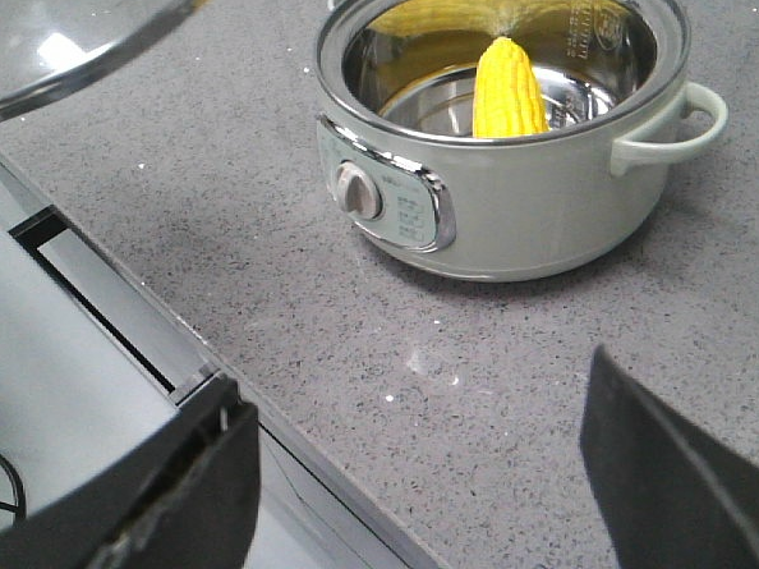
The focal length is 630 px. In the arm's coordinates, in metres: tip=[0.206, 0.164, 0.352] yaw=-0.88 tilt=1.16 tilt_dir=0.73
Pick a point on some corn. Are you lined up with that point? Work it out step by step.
Corn: at (507, 101)
Going straight down, the gripper lands: below the picture
Gap right in the picture ≈ 0.053 m
Gap up in the picture ≈ 0.308 m
Picture right, in the arm's axes = (cos(yaw), sin(yaw)) = (cos(-0.88), sin(-0.88)) = (0.637, -0.771)
Picture up, in the arm's axes = (-sin(yaw), cos(yaw)) = (0.771, 0.637)
Move = gap right × picture right + gap up × picture up = 0.053 × (0.637, -0.771) + 0.308 × (0.771, 0.637) = (0.271, 0.155) m
Target = tip + move = (0.206, 0.164) + (0.271, 0.155) = (0.477, 0.319) m
Distance to move = √(0.271² + 0.155²) = 0.312 m
Lined up (within 0.02 m)? 0.312 ≥ 0.02, so no
